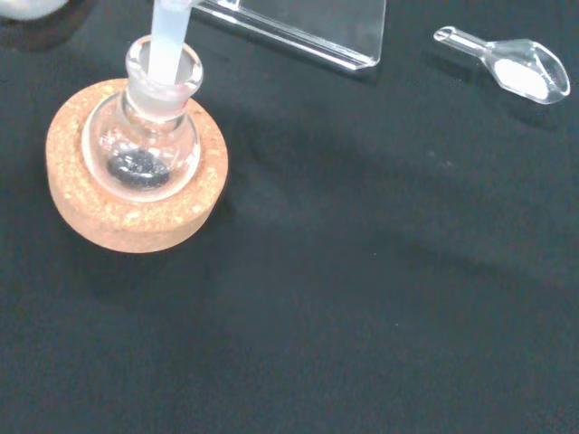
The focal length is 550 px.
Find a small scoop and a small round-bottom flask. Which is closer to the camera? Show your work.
Small scoop: at (521, 65), depth ≈ 39.5 cm
Small round-bottom flask: at (141, 149), depth ≈ 23.0 cm
Comparison: 23.0 < 39.5
Answer: small round-bottom flask
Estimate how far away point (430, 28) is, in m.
0.393
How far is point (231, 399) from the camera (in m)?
0.246
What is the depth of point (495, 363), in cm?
30.1
